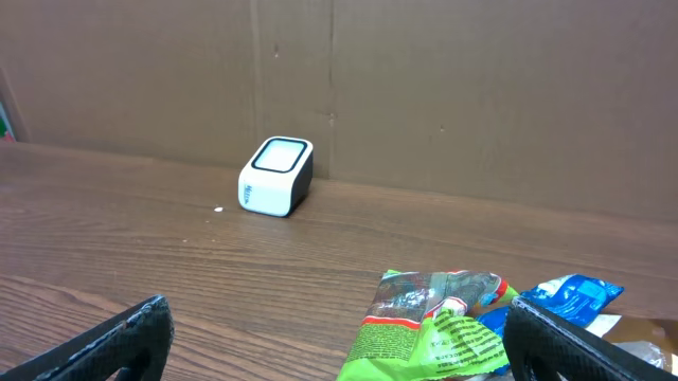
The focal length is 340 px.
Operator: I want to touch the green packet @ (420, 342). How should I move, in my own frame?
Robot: Right by 6.2 cm, down by 13.8 cm, forward by 11.2 cm
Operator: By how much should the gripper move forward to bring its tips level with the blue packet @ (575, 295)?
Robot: 16.3 cm
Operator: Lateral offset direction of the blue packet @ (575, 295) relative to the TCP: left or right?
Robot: Right
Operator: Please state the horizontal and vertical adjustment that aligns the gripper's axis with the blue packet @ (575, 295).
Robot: Right by 21.0 cm, down by 13.9 cm
